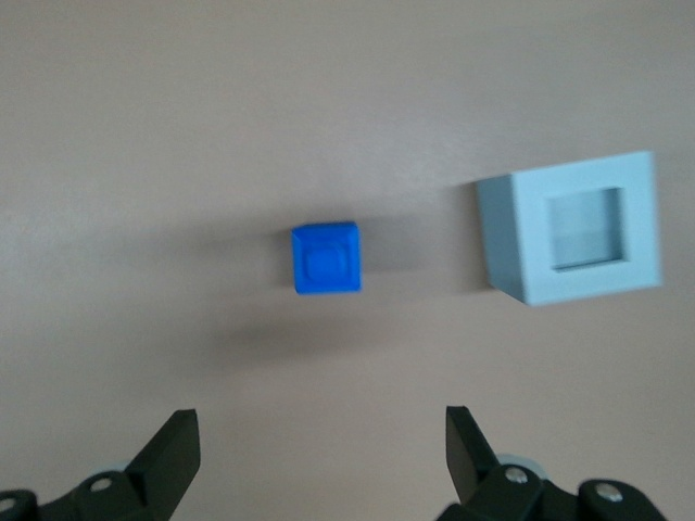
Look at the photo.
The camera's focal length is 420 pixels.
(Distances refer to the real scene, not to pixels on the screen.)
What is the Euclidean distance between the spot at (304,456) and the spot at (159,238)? 22.8 cm
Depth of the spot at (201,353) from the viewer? 36.0 cm
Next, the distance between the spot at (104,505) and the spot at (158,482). 2.3 cm
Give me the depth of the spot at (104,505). 8.9 cm
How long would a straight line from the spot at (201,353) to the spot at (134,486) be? 26.8 cm
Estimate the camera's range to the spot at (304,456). 37.0 cm
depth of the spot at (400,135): 34.1 cm
